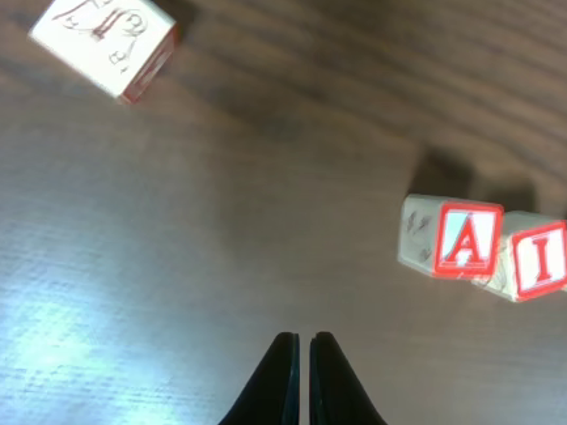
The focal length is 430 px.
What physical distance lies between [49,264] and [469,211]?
0.164 meters

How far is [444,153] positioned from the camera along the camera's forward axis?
0.638 feet

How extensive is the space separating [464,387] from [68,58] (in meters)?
0.223

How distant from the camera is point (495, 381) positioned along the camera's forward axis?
21.6cm

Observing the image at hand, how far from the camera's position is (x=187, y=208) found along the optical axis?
173mm

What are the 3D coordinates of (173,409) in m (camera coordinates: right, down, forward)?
(-0.046, 0.083, 0.182)

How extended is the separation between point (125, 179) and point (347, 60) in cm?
10.4

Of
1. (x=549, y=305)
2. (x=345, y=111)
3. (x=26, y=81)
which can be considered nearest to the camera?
(x=26, y=81)

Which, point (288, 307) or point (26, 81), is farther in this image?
point (288, 307)

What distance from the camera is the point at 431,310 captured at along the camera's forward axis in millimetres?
203

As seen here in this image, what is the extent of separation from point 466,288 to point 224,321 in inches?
4.64

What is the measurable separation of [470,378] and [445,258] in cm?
8.6

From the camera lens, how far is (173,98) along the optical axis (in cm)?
16.7

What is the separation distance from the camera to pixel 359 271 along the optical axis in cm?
19.3

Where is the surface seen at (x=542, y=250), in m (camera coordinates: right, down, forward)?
(0.110, 0.016, 0.175)

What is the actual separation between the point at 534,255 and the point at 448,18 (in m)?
0.111

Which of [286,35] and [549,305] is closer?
[286,35]

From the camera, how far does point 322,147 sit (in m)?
0.182

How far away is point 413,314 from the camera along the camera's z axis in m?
0.201

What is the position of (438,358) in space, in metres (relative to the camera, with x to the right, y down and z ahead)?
(0.076, 0.072, 0.207)

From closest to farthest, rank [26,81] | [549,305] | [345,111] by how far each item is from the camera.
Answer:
[26,81] < [345,111] < [549,305]

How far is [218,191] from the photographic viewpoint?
0.175 m

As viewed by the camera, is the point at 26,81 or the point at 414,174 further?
the point at 414,174
